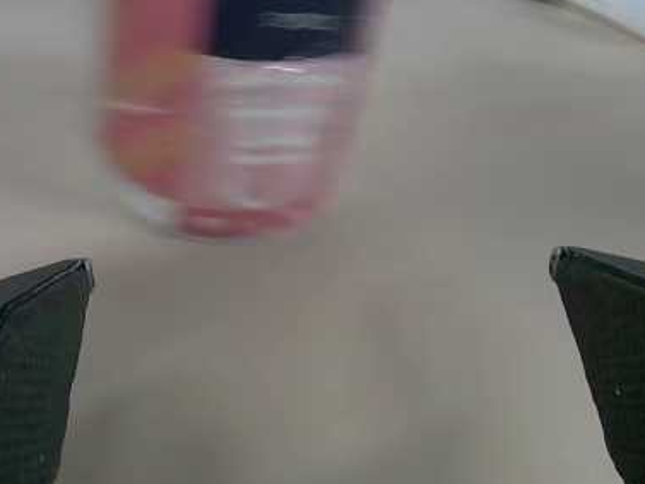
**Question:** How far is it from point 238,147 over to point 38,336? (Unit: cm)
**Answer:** Roughly 8.3 cm.

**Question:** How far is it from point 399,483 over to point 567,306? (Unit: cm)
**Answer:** Roughly 4.4 cm.

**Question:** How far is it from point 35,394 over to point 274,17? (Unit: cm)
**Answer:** Roughly 9.0 cm.

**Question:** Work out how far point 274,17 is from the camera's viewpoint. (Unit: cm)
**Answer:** The depth is 13.6 cm.

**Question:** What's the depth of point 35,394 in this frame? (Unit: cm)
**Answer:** Its depth is about 7.8 cm.

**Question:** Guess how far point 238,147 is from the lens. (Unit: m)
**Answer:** Roughly 0.155 m from the viewpoint.

